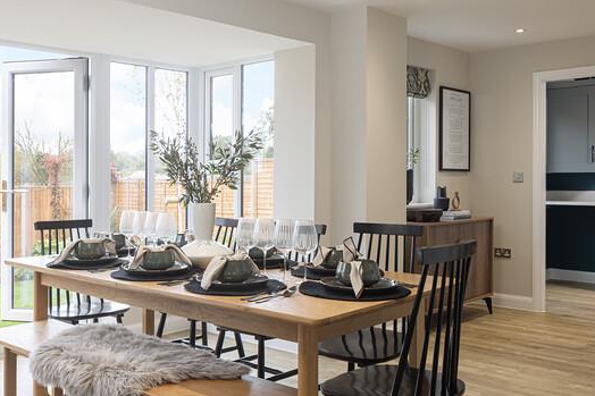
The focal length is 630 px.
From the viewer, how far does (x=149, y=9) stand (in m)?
3.68

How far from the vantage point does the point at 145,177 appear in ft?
18.0

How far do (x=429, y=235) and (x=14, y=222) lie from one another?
10.9ft

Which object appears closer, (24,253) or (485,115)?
(24,253)

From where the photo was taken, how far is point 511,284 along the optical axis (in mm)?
6367

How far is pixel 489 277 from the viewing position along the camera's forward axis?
6120 millimetres

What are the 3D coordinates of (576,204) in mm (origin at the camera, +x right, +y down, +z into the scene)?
(3260, 77, 7708)

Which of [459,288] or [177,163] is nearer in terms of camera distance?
[459,288]

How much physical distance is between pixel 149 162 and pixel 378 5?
2343 mm

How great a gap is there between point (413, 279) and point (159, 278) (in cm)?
111

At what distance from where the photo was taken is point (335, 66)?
4851mm

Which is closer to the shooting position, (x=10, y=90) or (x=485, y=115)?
(x=10, y=90)

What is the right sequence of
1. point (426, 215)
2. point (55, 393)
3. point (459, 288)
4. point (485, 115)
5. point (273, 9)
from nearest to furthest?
point (459, 288)
point (55, 393)
point (273, 9)
point (426, 215)
point (485, 115)

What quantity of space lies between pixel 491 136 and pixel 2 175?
4.59 m

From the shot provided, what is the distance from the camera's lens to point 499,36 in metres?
5.87

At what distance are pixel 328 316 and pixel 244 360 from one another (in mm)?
1697

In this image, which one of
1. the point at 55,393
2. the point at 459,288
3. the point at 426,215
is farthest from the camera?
the point at 426,215

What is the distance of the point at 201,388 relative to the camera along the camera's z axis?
2.29 metres

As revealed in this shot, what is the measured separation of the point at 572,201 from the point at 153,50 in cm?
560

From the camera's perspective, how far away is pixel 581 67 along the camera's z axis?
597cm

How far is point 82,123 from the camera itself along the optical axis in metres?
4.95

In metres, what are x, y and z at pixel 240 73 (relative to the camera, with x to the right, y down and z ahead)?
(-0.51, -1.10, 5.51)

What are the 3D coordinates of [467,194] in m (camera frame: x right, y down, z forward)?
(1.72, -0.04, 6.60)
